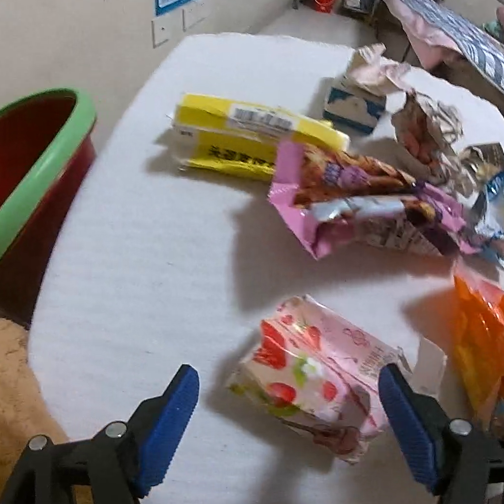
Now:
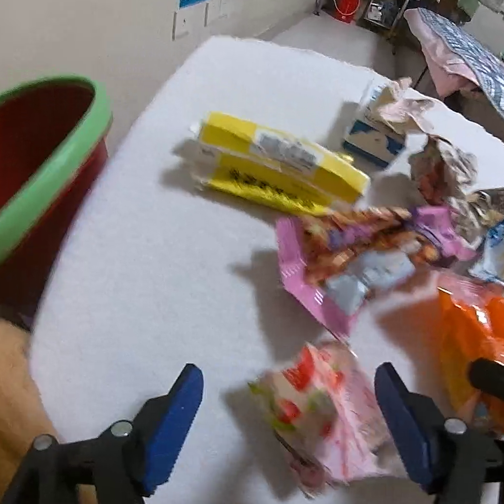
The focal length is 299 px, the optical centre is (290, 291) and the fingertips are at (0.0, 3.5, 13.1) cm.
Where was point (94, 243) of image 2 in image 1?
[84, 234]
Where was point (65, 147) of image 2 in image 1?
[51, 150]
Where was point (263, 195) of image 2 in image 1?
[245, 166]
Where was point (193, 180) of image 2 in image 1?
[175, 162]
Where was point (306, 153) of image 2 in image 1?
[280, 120]
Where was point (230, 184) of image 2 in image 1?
[211, 161]
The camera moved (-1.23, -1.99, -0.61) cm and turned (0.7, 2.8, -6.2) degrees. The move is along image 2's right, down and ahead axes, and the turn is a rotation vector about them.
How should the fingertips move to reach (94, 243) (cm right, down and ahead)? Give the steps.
In image 1: (84, 234)
Lens distortion: too large to triangulate
Depth ≈ 16.5 cm
Right of the camera ≈ -13.0 cm
Down from the camera ≈ -3.2 cm
From the fingertips = (right, down, depth) − fingertips = (-13.0, -3.2, 16.5) − (0.0, 3.5, 13.1) = (-13.0, -6.7, 3.4) cm
Would the fingertips close on that exact spot? no
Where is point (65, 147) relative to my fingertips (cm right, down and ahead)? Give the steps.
In image 1: (51, 150)
Lens distortion: too large to triangulate
Depth ≈ 14.1 cm
Right of the camera ≈ -15.3 cm
Down from the camera ≈ -9.8 cm
From the fingertips = (right, down, depth) − fingertips = (-15.3, -9.8, 14.1) − (0.0, 3.5, 13.1) = (-15.3, -13.3, 1.0) cm
Would the fingertips close on that exact spot? no
